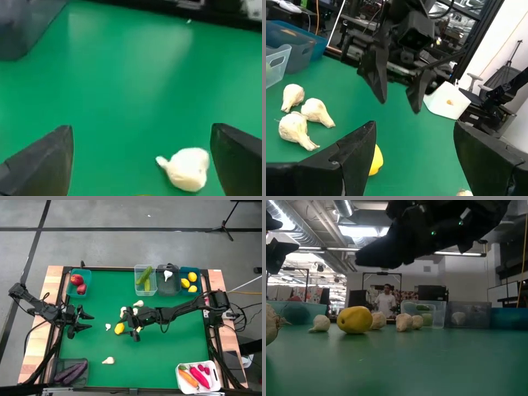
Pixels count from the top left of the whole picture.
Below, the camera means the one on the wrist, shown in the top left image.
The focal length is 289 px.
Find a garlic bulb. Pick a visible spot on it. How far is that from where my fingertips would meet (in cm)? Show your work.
Where the fingertips would meet: at (136, 140), depth ≈ 10.9 cm
Garlic bulb: at (187, 170), depth ≈ 22.6 cm
Ahead = object depth − fingertip depth = 22.6 − 10.9 = 11.7 cm
Right of the fingertips ≈ 5.2 cm
Down from the fingertips ≈ 4.3 cm
Distance = √(ahead² + right² + down²) = √(11.7² + 5.2² + 4.3²) = 13.5 cm
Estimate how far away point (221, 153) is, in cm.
9.5
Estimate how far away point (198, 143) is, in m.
0.273
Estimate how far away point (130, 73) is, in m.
0.343
